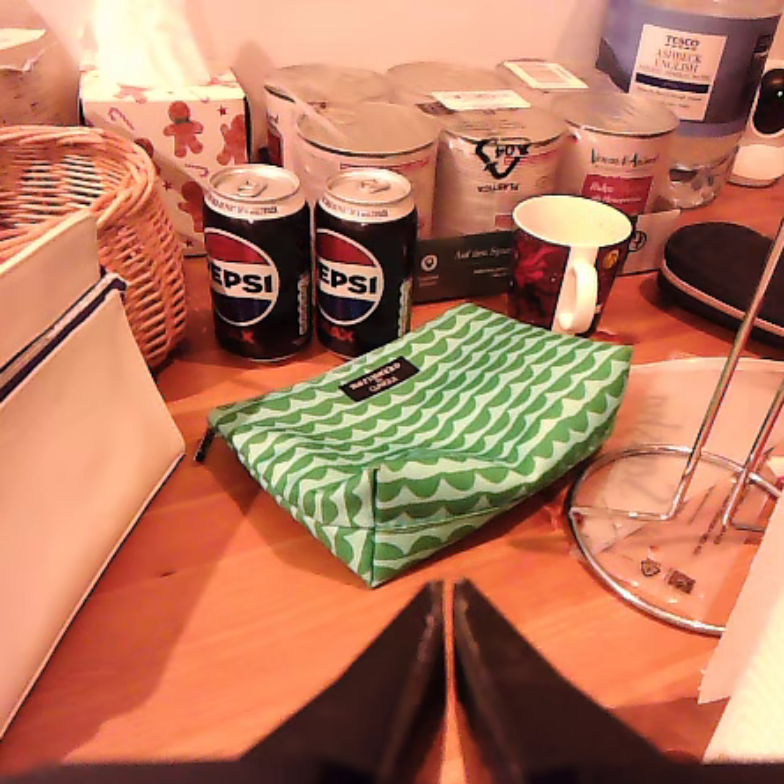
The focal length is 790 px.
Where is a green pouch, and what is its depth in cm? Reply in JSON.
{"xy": [427, 425], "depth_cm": 45.5}
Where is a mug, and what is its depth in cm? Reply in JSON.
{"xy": [568, 256], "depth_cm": 53.5}
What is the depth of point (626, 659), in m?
0.36
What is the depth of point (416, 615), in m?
0.12
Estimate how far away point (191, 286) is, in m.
0.60
